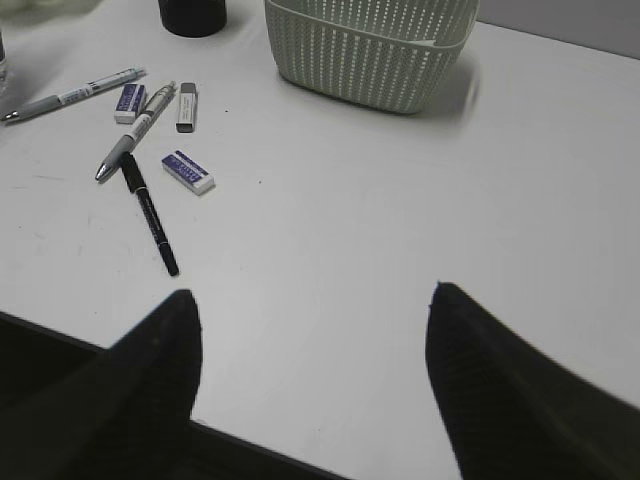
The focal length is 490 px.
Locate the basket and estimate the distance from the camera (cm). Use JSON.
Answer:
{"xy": [364, 45], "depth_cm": 45.2}

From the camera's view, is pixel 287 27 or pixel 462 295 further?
pixel 287 27

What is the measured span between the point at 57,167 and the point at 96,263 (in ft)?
0.373

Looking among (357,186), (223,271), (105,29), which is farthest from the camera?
(105,29)

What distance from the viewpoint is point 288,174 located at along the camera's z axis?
44.9cm

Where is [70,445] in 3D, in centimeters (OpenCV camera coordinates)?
(-3.1, 2.8, 6.1)

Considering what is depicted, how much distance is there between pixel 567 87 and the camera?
1.845ft

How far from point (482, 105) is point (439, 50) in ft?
0.393

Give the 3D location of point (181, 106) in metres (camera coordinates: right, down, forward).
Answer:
(-0.137, -0.112, 0.481)

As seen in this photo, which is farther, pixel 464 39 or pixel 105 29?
pixel 105 29

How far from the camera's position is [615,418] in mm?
67

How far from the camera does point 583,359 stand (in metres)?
0.358

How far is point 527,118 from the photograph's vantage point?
0.523 m

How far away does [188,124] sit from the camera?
469 millimetres

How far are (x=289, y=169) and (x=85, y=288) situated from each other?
19.5 centimetres

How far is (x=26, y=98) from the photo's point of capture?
48.7 cm

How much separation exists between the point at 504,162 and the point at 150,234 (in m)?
0.333

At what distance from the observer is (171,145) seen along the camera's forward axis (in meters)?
0.461
